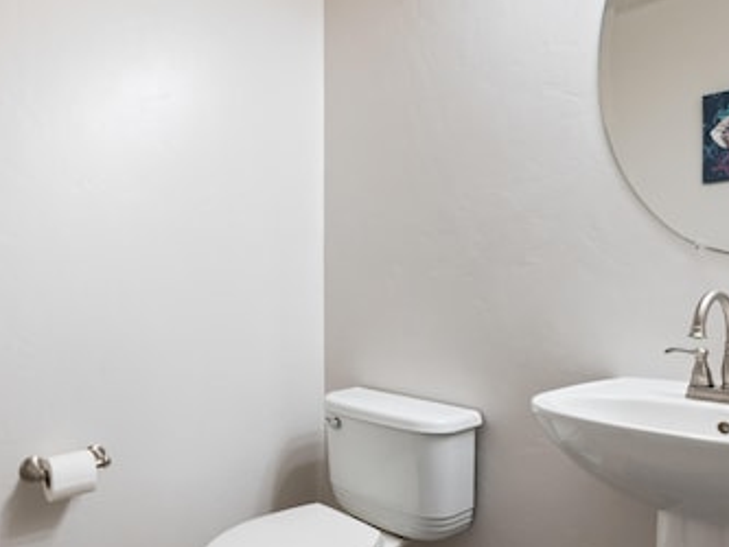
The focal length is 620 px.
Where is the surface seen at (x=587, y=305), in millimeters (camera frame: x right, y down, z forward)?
(482, 73, 1489)

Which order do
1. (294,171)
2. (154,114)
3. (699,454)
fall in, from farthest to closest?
(294,171)
(154,114)
(699,454)

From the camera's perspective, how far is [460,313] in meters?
1.70

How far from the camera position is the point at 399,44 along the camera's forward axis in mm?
1842

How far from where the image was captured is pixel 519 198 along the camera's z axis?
1.60 meters

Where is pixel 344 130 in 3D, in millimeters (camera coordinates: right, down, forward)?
(-75, -450, 1991)

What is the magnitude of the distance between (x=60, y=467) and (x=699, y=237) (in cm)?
145

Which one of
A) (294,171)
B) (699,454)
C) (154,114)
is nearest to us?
(699,454)

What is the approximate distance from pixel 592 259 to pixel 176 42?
120 cm

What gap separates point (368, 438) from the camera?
5.43ft

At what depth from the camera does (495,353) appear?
64.3 inches

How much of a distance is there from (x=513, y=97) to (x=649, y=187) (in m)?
0.39

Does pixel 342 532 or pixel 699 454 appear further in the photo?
pixel 342 532

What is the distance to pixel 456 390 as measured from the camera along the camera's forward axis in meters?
1.71

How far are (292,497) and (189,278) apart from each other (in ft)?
2.64

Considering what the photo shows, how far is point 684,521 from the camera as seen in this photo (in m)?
1.13

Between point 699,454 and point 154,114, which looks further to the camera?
point 154,114

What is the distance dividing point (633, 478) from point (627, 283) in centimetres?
50

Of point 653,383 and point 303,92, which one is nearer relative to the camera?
point 653,383

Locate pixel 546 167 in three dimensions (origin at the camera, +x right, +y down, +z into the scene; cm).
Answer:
(41, -25, 155)

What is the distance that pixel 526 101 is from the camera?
159 centimetres

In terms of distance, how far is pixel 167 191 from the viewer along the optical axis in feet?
5.42

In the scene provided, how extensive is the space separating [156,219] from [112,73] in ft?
1.29
